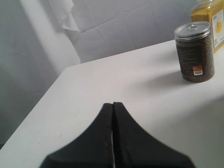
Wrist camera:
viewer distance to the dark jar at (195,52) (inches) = 14
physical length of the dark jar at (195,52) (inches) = 5
